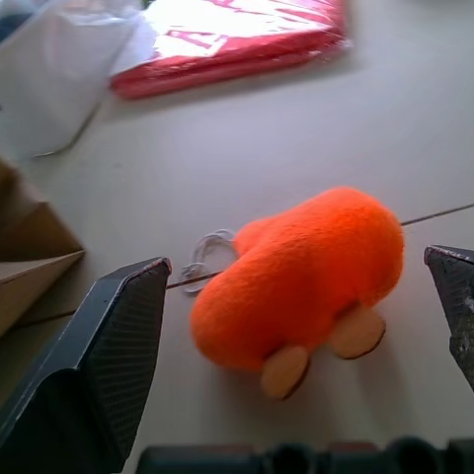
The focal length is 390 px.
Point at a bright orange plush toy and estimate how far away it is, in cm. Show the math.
Pixel: (298, 269)
Edges: (257, 371), (365, 194)
Size in pixels = sqrt((365 - 257)^2 + (371 - 194)^2) = 207 px
Actual size ≈ 8.5 cm
Depth = focal length * actual size / size in pixels = 390 * 8.5 / 207 = 16.0 cm
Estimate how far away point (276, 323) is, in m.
0.15
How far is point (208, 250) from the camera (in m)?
0.23
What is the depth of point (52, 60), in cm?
32.1
